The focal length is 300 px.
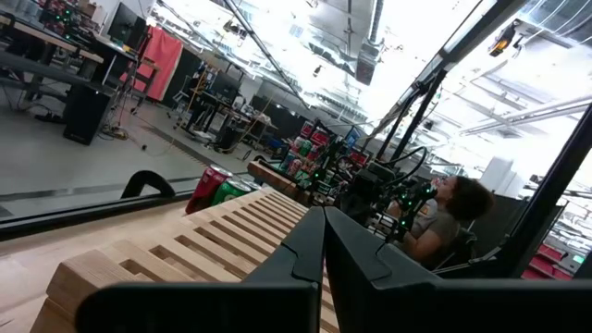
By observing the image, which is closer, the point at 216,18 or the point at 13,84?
the point at 13,84

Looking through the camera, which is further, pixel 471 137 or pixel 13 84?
pixel 471 137

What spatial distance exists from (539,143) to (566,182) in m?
4.54

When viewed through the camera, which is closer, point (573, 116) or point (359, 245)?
point (359, 245)

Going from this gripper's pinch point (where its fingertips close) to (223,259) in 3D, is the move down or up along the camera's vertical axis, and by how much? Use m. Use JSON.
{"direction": "down", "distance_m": 0.045}

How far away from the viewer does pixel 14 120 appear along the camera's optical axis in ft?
9.01

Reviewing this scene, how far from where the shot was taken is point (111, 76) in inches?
145.00

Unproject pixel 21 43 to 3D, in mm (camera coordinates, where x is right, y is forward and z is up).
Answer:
(-2577, 2773, 1168)

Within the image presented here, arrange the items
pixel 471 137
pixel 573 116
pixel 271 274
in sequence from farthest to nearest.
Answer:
pixel 471 137 > pixel 573 116 > pixel 271 274

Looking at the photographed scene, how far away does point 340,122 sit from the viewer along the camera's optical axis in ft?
18.09

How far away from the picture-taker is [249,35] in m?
5.27

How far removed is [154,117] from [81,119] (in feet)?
8.17

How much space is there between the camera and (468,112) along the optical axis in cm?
478.1

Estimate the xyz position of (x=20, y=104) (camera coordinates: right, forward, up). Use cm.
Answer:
(-286.2, 306.4, 67.1)

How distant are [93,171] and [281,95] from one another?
3.61 m

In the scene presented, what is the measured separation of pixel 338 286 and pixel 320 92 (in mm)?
5506

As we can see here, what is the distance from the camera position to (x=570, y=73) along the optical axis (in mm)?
3152

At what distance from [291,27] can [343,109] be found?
1684 mm

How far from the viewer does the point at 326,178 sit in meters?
2.12

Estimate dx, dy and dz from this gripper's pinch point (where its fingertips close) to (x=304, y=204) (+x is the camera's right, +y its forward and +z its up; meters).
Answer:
(0.032, 1.711, -0.198)

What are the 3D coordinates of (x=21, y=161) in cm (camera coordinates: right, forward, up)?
(-204.2, 219.2, 5.6)

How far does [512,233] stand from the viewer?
2.253 ft

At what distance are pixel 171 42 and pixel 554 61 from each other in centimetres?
548.3

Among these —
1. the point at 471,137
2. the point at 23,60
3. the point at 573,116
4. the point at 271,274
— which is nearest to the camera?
the point at 271,274

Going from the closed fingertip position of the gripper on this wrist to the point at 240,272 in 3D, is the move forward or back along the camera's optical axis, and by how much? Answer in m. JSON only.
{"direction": "forward", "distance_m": 0.097}

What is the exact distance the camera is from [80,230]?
0.43 m

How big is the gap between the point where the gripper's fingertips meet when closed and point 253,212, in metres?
0.25
